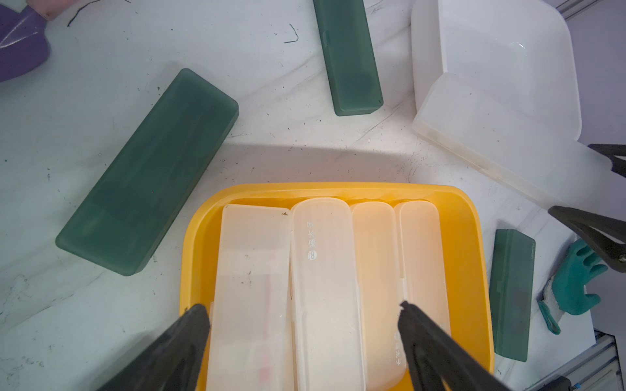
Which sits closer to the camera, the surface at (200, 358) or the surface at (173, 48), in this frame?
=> the surface at (200, 358)
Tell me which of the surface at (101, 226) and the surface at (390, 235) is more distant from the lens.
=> the surface at (390, 235)
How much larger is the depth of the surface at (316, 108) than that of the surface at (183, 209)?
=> approximately 66 mm
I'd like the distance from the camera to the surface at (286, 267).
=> approximately 218 mm
